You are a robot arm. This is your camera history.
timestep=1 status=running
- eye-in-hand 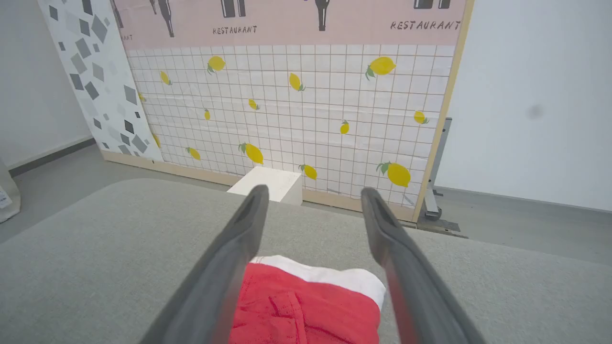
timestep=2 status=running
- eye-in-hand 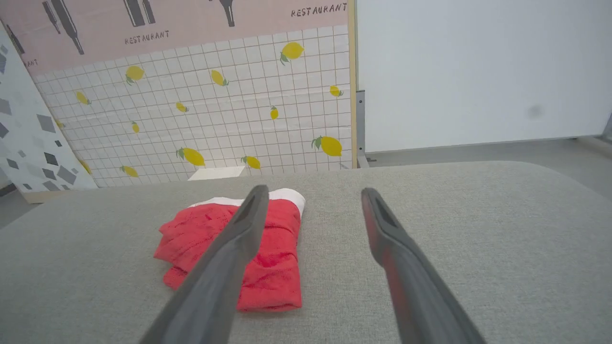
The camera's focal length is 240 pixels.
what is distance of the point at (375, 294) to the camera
21 cm
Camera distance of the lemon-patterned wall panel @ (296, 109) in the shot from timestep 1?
85 cm
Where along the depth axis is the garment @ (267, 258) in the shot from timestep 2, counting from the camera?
23 cm
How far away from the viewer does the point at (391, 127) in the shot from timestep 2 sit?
105 cm
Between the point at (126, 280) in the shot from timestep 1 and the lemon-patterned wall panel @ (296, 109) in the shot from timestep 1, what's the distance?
69 cm
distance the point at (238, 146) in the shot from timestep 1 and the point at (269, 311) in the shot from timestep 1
89 cm
